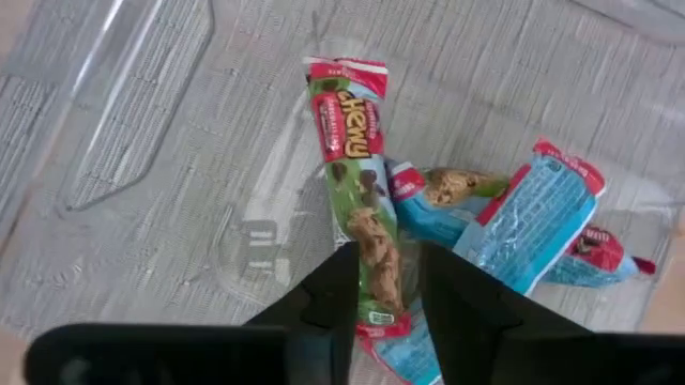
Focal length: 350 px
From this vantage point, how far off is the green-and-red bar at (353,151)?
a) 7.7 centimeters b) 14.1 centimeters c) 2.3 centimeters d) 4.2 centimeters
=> b)
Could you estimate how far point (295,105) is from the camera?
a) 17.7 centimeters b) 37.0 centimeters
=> a)
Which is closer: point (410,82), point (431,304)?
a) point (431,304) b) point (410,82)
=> a)
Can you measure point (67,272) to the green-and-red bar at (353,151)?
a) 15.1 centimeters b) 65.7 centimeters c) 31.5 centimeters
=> a)
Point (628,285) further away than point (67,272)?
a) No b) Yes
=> b)
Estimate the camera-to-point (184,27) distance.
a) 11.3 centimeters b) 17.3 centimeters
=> b)
